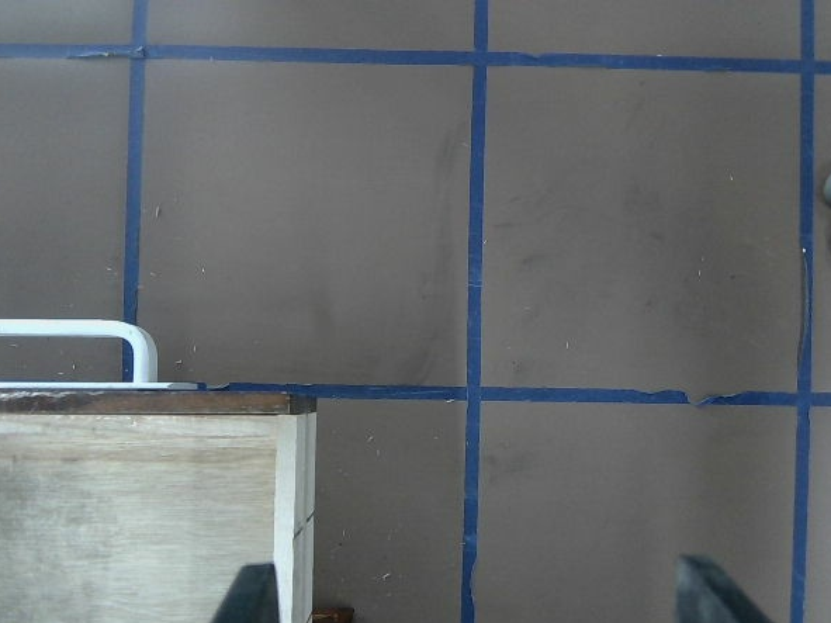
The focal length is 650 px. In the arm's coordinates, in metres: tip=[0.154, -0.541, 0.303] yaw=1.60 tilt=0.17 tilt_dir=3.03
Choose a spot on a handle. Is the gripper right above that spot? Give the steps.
Handle: pixel (144, 348)
Where the gripper would land: (435, 446)
Offset right in the picture ≈ -0.145 m
Offset up in the picture ≈ 0.066 m
Picture right, in the arm's axes = (cos(yaw), sin(yaw)) = (cos(1.60), sin(1.60)) = (-0.029, 1.000)
Picture up, in the arm's axes = (-sin(yaw), cos(yaw)) = (-1.000, -0.029)
Move = offset right × picture right + offset up × picture up = -0.145 × (-0.029, 1.000) + 0.066 × (-1.000, -0.029) = (-0.062, -0.147) m
Goal = tip + move = (0.154, -0.541) + (-0.062, -0.147) = (0.092, -0.688) m
Distance to move = √((-0.062)² + (-0.147)²) = 0.160 m
Lined up (within 0.02 m)? 0.160 ≥ 0.02, so no
